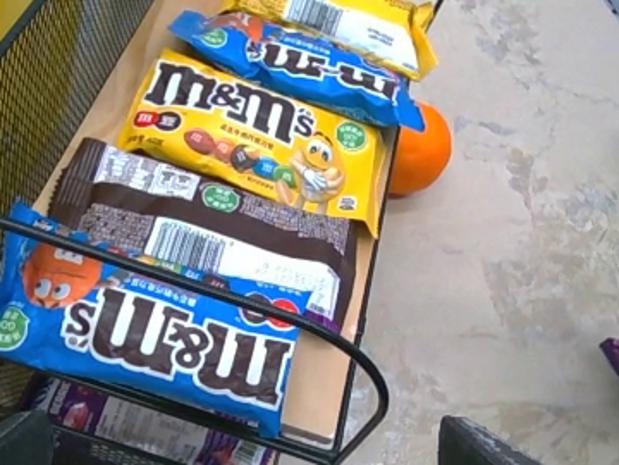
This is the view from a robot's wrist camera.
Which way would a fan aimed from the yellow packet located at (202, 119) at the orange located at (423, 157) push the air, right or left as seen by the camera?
right

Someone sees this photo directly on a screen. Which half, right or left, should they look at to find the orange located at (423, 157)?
right

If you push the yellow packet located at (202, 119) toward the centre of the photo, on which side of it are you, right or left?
left

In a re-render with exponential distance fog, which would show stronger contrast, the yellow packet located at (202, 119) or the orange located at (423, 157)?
the yellow packet

